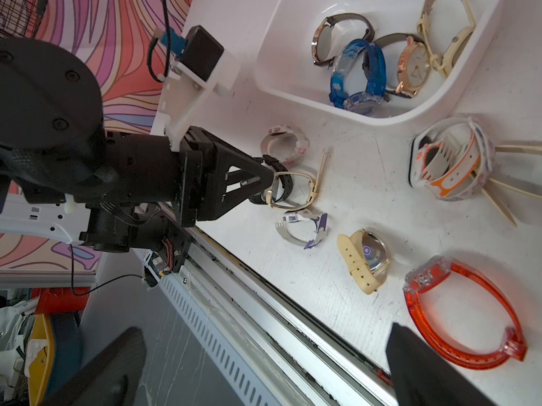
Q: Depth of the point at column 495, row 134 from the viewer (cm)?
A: 21.9 cm.
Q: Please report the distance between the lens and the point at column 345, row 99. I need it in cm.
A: 30.3 cm.
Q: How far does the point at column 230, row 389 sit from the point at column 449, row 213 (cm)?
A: 32.6 cm.
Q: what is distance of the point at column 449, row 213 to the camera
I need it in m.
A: 0.232 m.
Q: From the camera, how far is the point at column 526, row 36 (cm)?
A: 21.4 cm.
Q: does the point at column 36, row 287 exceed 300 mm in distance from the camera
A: Yes.
